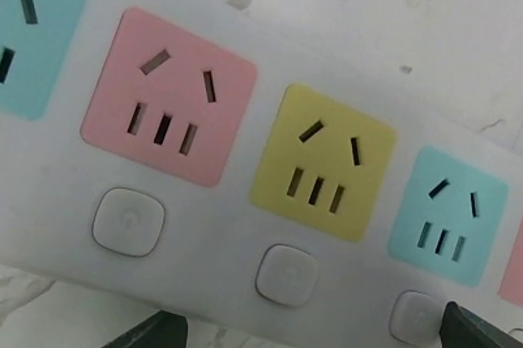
Of two statements, 'the pink outlet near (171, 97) is left of the centre' and 'the pink outlet is right of the centre', which is true, the second or the first?

the first

Seen from the camera, which direction should I sweep my arm to get from the pink outlet over to the power strip: right or left?

right

